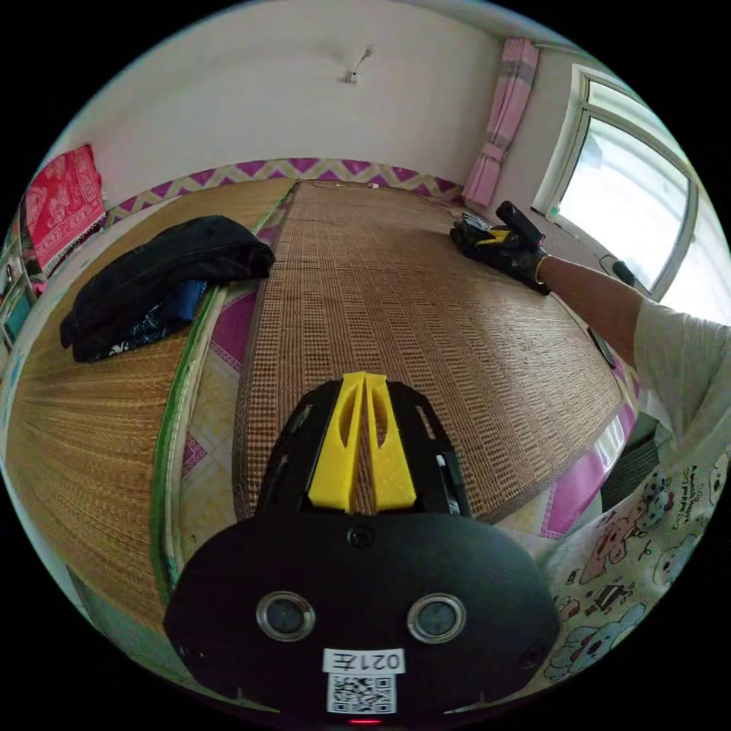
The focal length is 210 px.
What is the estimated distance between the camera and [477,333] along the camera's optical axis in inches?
14.39

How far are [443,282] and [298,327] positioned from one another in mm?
352

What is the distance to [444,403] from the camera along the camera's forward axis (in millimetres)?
265

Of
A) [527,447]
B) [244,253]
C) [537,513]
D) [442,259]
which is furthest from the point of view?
[442,259]

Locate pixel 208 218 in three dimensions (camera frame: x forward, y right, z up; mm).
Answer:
(290, -325, 305)

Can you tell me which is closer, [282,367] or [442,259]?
[282,367]

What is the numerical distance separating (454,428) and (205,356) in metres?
0.34

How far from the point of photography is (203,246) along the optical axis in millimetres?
262

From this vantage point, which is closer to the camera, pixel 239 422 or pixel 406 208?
pixel 239 422

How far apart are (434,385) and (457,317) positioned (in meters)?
0.18

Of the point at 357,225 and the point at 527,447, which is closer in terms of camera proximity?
the point at 527,447

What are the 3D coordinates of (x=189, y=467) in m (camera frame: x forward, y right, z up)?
(0.168, -0.195, -0.103)

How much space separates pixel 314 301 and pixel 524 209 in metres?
1.86

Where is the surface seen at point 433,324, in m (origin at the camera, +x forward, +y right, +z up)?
(0.354, 0.108, 0.080)

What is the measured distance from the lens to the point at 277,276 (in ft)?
1.21

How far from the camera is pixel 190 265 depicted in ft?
0.81

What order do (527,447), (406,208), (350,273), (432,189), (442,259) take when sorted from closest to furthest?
(527,447)
(350,273)
(442,259)
(406,208)
(432,189)

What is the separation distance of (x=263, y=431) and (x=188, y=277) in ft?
0.91

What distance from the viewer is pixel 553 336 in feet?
1.43

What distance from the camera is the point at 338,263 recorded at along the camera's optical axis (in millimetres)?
431

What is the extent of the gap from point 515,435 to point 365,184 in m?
1.89

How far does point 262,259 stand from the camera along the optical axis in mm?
338

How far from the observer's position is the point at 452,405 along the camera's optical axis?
0.870ft
